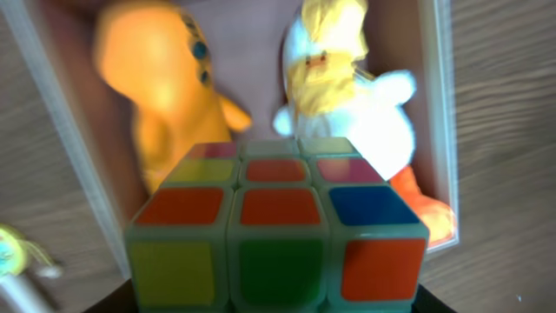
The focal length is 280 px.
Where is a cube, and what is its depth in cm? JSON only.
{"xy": [176, 229], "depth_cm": 5.6}
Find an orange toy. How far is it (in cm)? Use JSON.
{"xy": [151, 51], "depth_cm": 15.3}
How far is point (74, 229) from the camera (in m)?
0.235
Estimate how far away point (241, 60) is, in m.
0.217
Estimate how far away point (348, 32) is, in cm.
17.2
